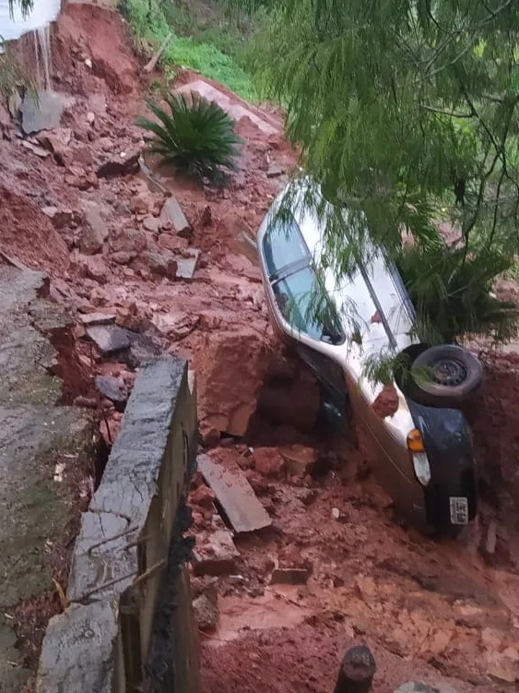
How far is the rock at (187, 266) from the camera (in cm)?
757.4
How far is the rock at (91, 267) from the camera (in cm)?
663.7
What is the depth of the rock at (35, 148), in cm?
762.5
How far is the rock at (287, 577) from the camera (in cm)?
477.3
